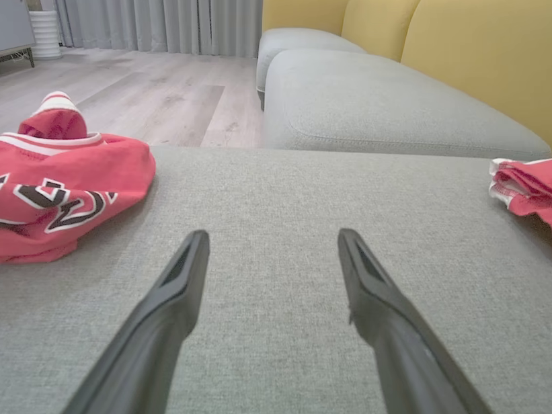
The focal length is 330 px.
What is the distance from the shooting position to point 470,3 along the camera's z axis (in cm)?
104.2

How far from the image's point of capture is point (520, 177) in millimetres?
267

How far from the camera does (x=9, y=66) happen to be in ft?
7.75

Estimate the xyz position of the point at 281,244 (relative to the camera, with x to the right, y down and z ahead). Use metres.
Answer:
(0.004, 0.027, 0.238)

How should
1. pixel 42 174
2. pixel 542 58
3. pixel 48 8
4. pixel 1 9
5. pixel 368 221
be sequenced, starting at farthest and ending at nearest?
pixel 48 8 > pixel 1 9 > pixel 542 58 > pixel 368 221 > pixel 42 174

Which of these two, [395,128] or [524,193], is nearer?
[524,193]

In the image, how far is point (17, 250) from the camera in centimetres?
19.2

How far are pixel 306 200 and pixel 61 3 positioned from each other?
13.117 feet

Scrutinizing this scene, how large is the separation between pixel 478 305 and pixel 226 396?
0.16 meters

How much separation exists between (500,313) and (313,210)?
0.480 ft

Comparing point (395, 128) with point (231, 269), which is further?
point (395, 128)

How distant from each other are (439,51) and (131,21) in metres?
3.11

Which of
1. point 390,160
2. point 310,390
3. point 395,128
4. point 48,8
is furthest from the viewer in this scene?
point 48,8

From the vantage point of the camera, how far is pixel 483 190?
0.33 m

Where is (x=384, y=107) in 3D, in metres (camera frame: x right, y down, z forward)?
(0.222, -0.203, 0.675)

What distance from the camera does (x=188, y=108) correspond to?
1771 mm

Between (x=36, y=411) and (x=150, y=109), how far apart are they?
178.6cm

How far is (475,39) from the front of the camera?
3.262 ft

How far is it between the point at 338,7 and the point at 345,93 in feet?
7.02

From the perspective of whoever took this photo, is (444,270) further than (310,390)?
Yes

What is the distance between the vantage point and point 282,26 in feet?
8.49

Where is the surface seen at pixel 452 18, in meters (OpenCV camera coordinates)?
(0.610, -0.654, 1.134)

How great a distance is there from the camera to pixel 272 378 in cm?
15.7
